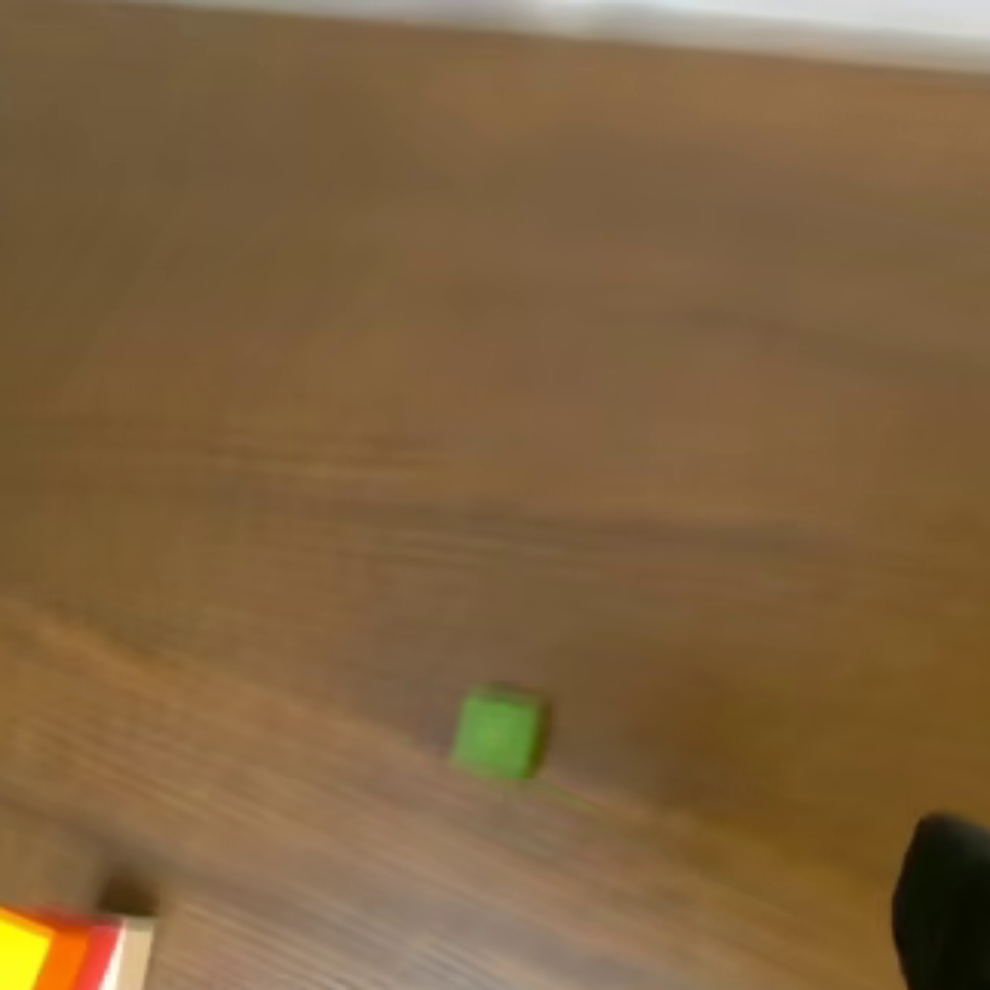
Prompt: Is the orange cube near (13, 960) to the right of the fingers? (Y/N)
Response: N

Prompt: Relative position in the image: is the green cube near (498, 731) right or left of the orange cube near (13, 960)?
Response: right

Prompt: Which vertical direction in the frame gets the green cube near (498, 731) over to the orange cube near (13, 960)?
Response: down

